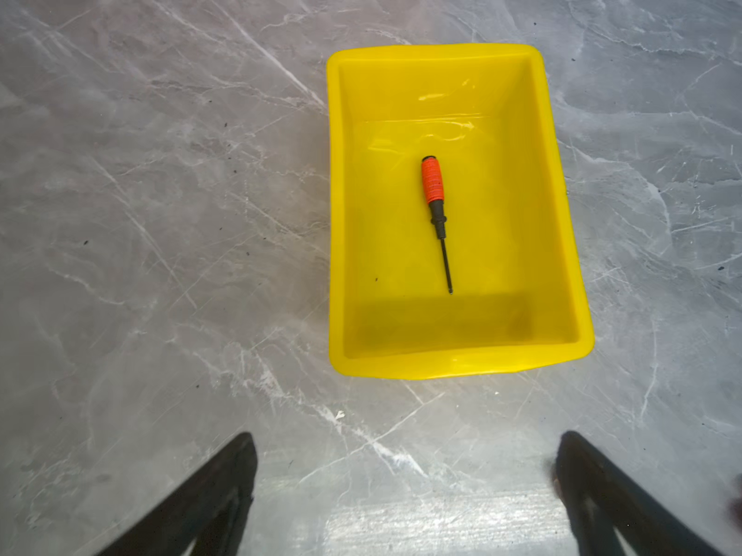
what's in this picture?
a yellow plastic bin with a red and black screwdriver in it sits on a grey marbled surface, with dark gripper fingers at the bottom edge.
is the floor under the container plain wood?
no, it's grey with a marble look
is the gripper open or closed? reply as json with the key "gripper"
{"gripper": "open"}
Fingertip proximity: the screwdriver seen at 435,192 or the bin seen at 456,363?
bin
